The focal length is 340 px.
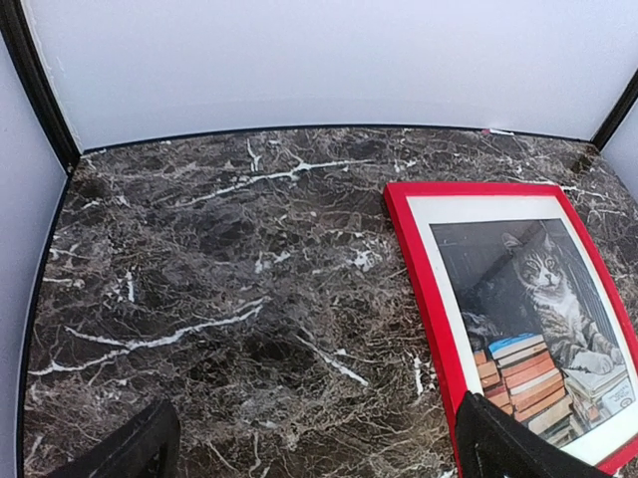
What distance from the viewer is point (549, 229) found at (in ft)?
1.392

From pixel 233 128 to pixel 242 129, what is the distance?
1.8 centimetres

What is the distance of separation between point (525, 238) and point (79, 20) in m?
0.682

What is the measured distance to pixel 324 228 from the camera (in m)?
0.409

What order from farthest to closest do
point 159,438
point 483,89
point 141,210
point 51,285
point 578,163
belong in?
point 578,163 > point 483,89 > point 141,210 > point 51,285 > point 159,438

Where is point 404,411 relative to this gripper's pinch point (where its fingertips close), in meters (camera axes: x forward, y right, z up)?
(0.199, 0.087, -0.110)

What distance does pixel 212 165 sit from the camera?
1.497 feet

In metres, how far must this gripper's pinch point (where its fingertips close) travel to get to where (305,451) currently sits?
0.220

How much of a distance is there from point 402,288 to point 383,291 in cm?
2.3

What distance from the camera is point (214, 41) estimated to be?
0.401m

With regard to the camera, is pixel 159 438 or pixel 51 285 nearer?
pixel 159 438

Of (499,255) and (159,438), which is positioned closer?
(159,438)

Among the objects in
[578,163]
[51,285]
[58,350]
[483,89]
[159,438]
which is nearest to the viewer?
[159,438]

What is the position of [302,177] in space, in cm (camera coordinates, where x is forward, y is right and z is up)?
(45.4, -1.0, 8.4)

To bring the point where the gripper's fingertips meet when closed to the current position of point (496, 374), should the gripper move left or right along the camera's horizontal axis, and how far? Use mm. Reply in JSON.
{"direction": "right", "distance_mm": 192}

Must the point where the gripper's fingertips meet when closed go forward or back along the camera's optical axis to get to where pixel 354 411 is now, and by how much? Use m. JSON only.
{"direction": "forward", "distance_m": 0.197}

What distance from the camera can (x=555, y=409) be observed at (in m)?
0.277

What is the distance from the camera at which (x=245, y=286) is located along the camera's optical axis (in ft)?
1.170

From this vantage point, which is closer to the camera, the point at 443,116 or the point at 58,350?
the point at 58,350

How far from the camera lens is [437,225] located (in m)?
0.408

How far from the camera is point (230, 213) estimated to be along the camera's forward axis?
410 millimetres

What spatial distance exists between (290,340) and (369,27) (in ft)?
1.394

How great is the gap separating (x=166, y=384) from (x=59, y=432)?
136 millimetres

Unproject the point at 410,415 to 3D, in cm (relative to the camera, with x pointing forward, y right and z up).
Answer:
(28.9, 9.6, -16.8)

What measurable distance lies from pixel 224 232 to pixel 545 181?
54.4 centimetres

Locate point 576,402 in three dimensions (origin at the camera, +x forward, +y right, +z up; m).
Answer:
(0.280, 0.308, -0.188)

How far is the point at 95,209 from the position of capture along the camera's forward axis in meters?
0.399
